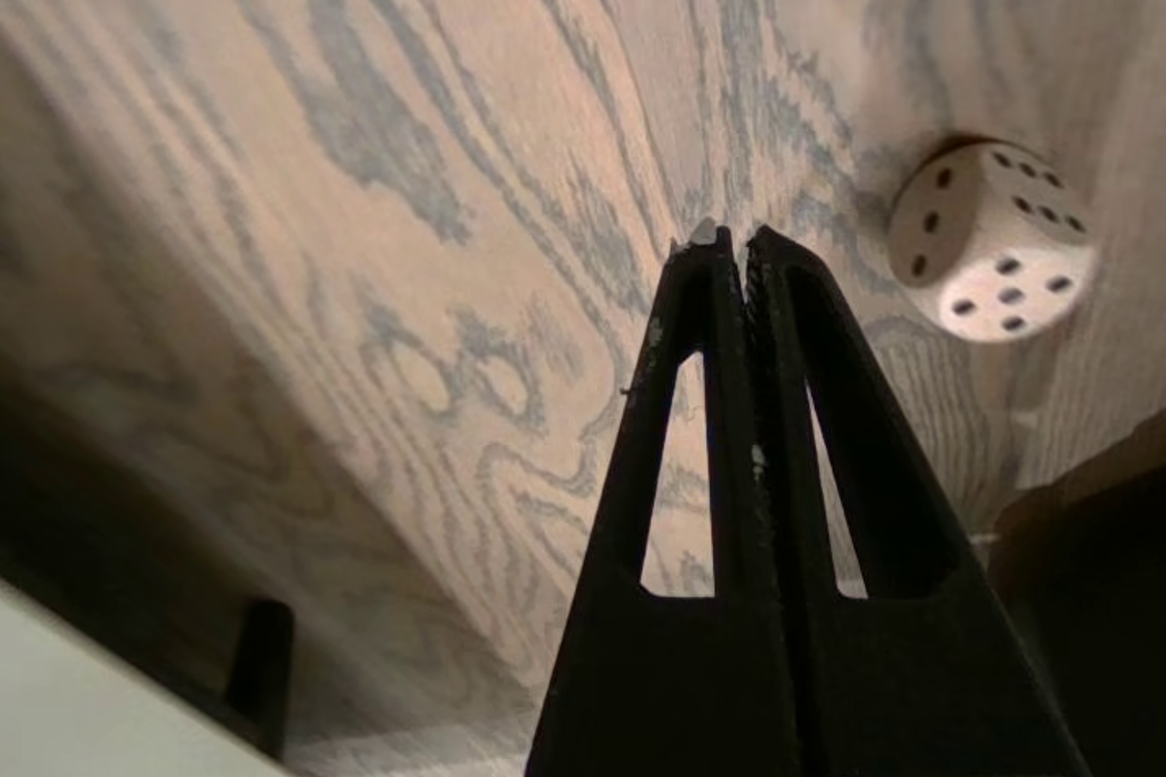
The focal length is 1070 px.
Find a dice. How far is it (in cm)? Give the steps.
Position in the image: (990, 241)
Endpoints: (918, 165), (1059, 320)
Size in pixels = √((1059 - 918)² + (320 - 165)²) = 210 px
True size ≈ 6.8 cm
Depth = focal length × true size / size in pixels = 1070 × 6.8 / 210 = 34.6 cm
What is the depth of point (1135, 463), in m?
0.525
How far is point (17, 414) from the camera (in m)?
0.435
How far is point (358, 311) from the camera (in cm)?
39.7
